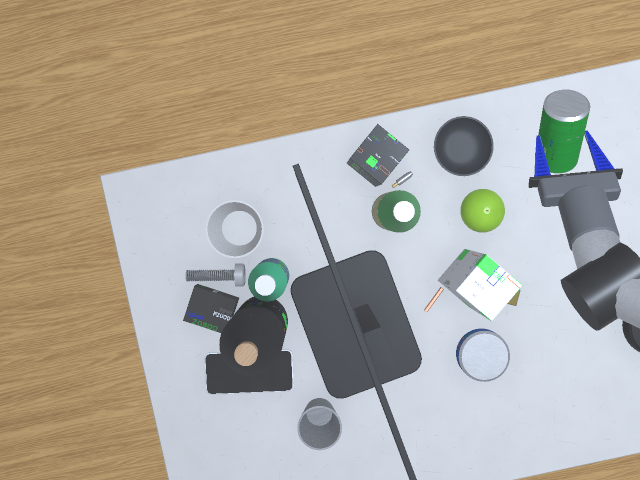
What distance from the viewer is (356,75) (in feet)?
6.74

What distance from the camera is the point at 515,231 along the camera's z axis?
4.380ft

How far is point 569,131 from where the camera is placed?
115.3 centimetres

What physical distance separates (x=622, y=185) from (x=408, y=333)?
438mm

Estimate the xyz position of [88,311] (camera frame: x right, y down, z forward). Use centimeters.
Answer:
(-60.7, 18.8, 207.5)

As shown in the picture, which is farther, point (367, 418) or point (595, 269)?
point (367, 418)

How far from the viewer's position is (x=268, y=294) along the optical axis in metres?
1.16

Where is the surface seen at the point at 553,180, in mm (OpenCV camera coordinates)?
(334, -85, 1132)

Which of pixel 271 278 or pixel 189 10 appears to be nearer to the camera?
pixel 271 278

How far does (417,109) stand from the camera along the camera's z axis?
132.6 centimetres

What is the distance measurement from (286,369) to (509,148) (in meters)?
0.53

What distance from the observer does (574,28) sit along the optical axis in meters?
2.05

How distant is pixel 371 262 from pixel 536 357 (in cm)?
32.5

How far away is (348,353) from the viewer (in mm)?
1331

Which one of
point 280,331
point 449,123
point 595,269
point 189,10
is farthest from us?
point 189,10

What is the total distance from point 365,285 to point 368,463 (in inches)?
12.02

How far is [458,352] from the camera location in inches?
51.80
